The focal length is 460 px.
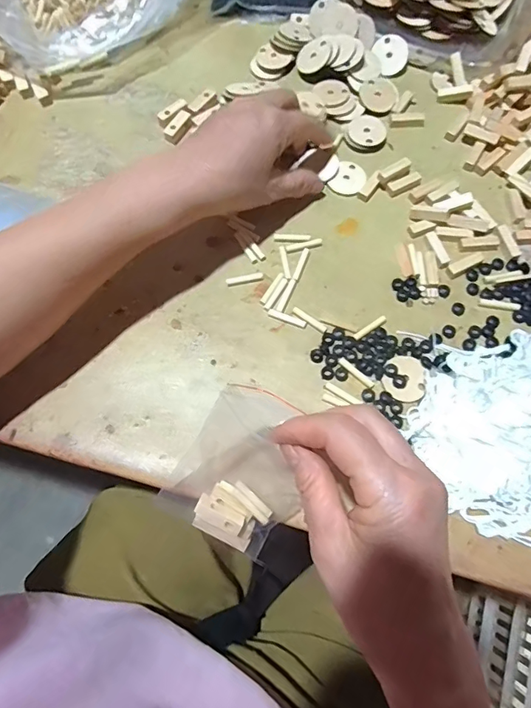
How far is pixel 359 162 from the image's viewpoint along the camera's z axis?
407 millimetres

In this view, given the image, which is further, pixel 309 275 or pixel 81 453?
pixel 309 275

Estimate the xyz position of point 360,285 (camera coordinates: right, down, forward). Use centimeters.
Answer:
(7.6, -5.5, 36.6)

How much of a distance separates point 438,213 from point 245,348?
194 mm

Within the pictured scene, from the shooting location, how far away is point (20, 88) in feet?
1.43

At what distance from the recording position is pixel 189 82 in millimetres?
438

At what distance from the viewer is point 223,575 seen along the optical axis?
0.43m

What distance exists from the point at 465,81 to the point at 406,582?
43.5cm

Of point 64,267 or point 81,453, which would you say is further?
point 81,453

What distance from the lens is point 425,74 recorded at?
435 millimetres

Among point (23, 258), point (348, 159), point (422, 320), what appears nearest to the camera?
point (23, 258)

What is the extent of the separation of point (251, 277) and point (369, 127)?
0.596 ft

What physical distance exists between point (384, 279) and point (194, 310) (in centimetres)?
15.4

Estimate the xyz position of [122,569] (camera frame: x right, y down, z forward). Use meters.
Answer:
(-0.123, 0.185, 0.392)

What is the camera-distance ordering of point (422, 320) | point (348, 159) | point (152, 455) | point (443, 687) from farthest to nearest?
point (348, 159) > point (422, 320) > point (152, 455) > point (443, 687)

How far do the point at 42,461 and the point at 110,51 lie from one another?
2.852 feet

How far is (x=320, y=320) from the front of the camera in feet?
1.16

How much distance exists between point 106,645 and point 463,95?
1.749ft

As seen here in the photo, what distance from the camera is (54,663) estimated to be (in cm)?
27.0

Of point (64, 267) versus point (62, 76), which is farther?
point (62, 76)

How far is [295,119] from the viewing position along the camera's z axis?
13.51 inches

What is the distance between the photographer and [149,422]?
12.91 inches

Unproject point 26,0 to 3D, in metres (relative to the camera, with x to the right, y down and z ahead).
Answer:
(-0.229, -0.339, 0.437)
